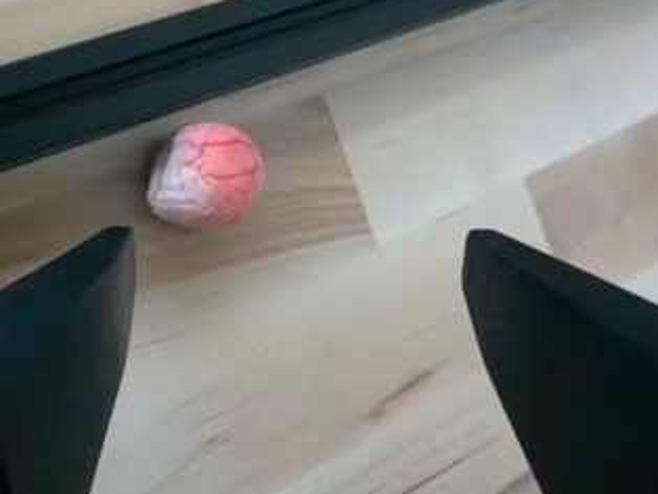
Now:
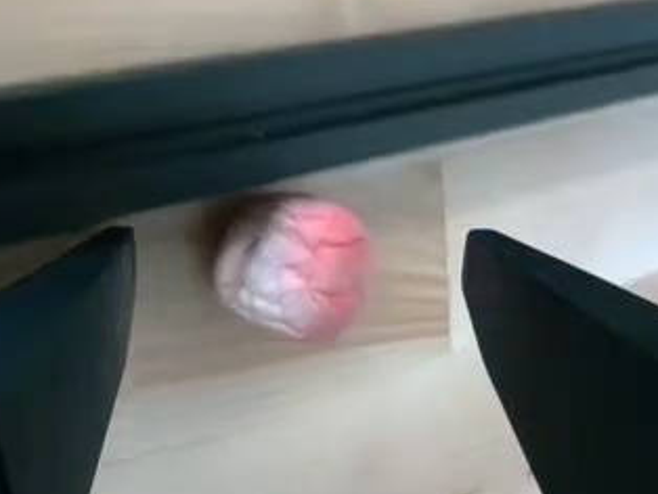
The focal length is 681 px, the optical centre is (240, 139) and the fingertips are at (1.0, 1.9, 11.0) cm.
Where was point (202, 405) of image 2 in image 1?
[166, 307]
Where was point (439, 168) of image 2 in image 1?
[323, 101]
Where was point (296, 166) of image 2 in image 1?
[185, 94]
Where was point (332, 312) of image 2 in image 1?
[226, 189]
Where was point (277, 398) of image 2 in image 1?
[228, 297]
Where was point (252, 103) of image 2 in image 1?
[133, 54]
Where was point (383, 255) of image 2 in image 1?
[291, 172]
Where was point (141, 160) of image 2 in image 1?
[69, 105]
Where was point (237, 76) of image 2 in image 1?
[121, 40]
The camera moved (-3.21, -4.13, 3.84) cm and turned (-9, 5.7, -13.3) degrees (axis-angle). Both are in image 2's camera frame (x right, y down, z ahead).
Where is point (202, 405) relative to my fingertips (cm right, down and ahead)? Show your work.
Same point in image 1: (166, 307)
Lens distortion: small
Corrected for the turn = (166, 307) rotated by (9, -5.7, 13.3) degrees = (75, 171)
Disparity in y = 171 - 405 = -234 px
Pixels from centre = 171 - 139 = 32 px
Depth = (focal length * move down - pixels from centre * move ahead) / disparity = (681 * (-4.13) - 32 * 3.84) / (-234) = (-2812.53 - 122.88) / (-234) = -2935.41 / (-234) = 12.5 cm
Right of the camera = (x - centre x) * depth / focal length = (202 - 240) * 12.5 / 681 = -0.7 cm
Down from the camera = (y - centre y) * depth / focal length = (405 - 139) * 12.5 / 681 = 4.9 cm
From the fingertips = (right, down, depth) - fingertips = (-0.7, 4.9, 12.5) - (1.0, 1.9, 11.0) = (-1.7, 3.0, 1.5) cm
Between the fingers? no
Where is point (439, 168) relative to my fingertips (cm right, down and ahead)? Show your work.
Same point in image 1: (323, 101)
Lens distortion: small
Corrected for the turn = (323, 101) rotated by (9, -5.7, 13.3) degrees = (275, 6)
Disparity in x = 275 - 439 = -164 px
Pixels from centre = 275 - 240 = 35 px
Depth = (focal length * move right - pixels from centre * move ahead) / disparity = (681 * (-3.21) - 35 * 3.84) / (-164) = (-2186.01 - 134.4) / (-164) = -2320.41 / (-164) = 14.1 cm
Right of the camera = (x - centre x) * depth / focal length = (439 - 240) * 14.1 / 681 = 4.1 cm
Down from the camera = (y - centre y) * depth / focal length = (168 - 139) * 14.1 / 681 = 0.6 cm
From the fingertips = (right, down, depth) - fingertips = (4.1, 0.6, 14.1) - (1.0, 1.9, 11.0) = (3.1, -1.3, 3.1) cm
Between the fingers? no
